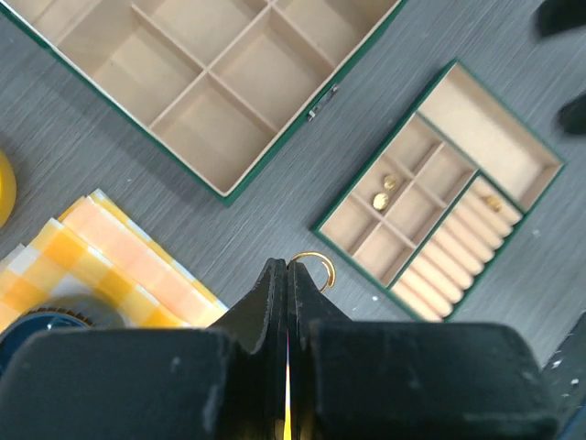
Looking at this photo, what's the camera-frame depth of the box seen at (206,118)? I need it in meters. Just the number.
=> 0.325
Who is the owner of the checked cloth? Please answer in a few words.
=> The photograph cannot show that.
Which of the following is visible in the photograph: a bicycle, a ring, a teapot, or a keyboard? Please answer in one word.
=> Ring
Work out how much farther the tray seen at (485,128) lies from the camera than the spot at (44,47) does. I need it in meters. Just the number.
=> 0.100
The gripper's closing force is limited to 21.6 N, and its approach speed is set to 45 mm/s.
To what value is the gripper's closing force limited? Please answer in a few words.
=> It is limited to 21.6 N.
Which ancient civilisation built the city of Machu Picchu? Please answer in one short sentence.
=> Machu Picchu was built by the Inca civilisation.
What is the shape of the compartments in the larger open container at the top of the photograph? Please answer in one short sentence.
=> The compartments are rectangular.
